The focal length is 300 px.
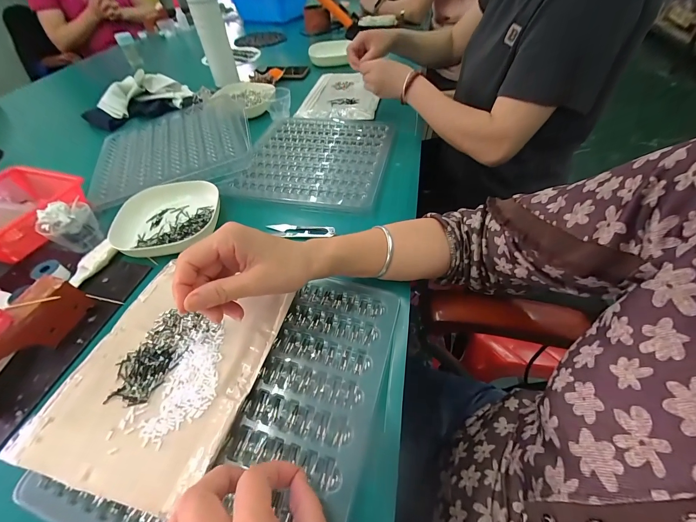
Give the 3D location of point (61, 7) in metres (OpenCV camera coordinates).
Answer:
(-1.323, -1.173, 1.389)

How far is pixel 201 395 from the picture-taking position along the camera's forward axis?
26.6cm

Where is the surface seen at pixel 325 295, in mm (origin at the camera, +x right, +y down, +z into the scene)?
(-26, 41, 350)

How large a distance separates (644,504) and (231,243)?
300 millimetres

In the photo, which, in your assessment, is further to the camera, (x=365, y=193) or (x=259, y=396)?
(x=365, y=193)

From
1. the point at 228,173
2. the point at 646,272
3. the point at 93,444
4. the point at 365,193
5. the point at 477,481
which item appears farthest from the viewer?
the point at 228,173

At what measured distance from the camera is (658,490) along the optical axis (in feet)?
0.493

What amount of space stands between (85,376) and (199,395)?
0.394 ft

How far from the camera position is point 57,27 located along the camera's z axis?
1.388m

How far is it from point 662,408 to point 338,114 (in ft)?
2.164

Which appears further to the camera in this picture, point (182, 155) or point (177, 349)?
point (182, 155)

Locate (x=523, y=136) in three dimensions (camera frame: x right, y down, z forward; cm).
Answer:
(29.2, -20.6, 49.8)

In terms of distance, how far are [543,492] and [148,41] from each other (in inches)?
73.86

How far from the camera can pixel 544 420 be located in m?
0.217

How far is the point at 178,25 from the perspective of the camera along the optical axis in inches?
53.35

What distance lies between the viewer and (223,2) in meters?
1.644

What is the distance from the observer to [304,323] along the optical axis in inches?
12.84

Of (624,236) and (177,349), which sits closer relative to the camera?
(624,236)

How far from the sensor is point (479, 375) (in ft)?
2.021

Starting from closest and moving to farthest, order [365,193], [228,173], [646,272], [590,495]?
[590,495], [646,272], [365,193], [228,173]

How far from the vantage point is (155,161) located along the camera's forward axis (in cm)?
54.0

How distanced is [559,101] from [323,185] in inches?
15.15

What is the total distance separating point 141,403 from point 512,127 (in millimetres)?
603
